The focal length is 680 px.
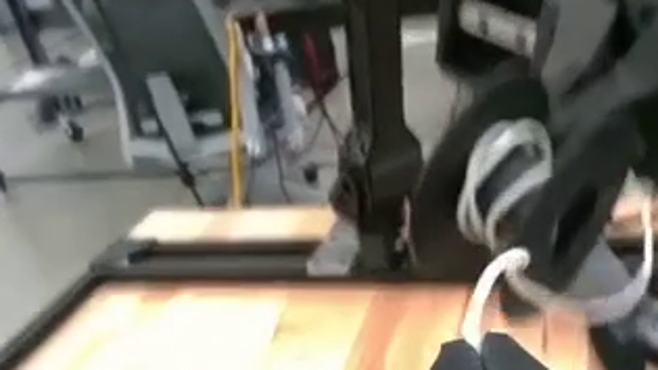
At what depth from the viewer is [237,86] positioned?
3.973ft

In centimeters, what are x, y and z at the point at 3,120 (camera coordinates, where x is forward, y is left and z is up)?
(436.5, 193.1, 36.9)

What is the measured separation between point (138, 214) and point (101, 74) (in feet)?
2.722

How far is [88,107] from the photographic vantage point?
4.155 meters

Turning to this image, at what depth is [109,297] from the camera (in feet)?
2.700

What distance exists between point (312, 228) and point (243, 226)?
0.103 meters

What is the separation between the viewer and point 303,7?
100.6 centimetres

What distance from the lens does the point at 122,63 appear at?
7.262ft

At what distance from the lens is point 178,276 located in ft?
2.670

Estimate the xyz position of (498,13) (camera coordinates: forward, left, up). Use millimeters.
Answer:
(299, -75, 75)

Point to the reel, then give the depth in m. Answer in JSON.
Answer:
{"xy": [512, 174], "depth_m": 0.201}

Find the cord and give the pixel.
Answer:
[479, 299]

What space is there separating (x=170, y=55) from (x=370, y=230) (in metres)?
1.584

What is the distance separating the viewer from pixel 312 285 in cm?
75.0

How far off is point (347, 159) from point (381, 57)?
0.111 meters

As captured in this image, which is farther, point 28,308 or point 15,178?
point 15,178

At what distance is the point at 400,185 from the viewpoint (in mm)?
670

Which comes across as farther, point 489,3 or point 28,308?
point 28,308
